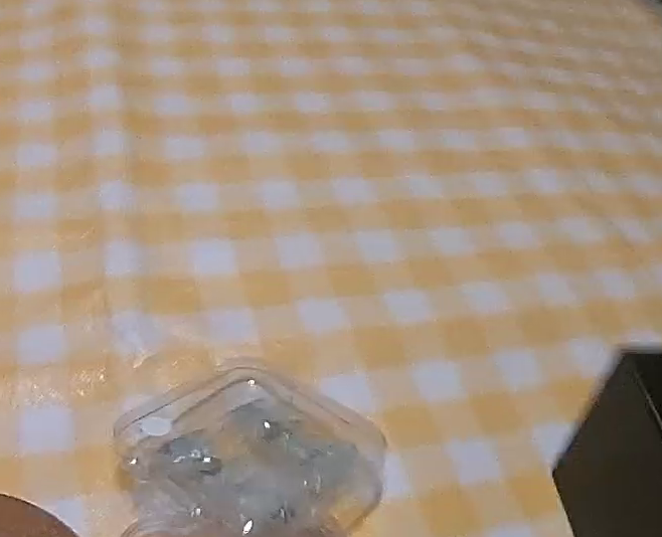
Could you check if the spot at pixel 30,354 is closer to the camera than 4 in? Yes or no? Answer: no
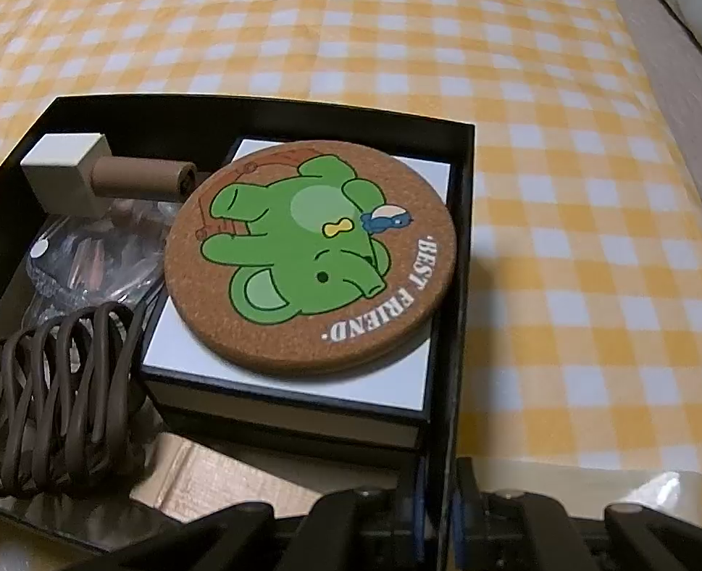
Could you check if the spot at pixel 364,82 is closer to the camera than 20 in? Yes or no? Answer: yes
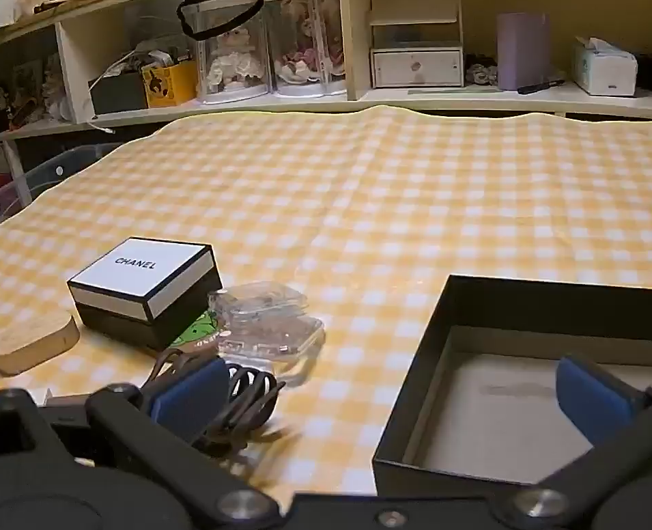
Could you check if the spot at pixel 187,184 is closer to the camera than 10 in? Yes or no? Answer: no
